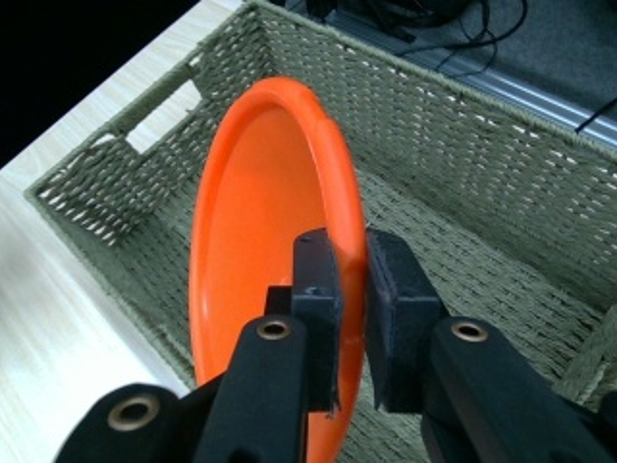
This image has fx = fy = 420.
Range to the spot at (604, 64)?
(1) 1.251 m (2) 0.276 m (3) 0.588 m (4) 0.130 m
(1) 1.251 m

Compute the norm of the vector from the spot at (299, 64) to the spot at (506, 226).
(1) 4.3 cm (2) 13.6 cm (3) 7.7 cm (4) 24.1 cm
(4) 24.1 cm

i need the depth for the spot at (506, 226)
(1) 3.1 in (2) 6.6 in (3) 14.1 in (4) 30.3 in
(3) 14.1 in

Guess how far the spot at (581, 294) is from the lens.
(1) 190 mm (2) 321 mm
(2) 321 mm

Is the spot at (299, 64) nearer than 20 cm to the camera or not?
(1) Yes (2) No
(2) No

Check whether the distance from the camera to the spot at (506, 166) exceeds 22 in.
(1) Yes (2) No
(2) No

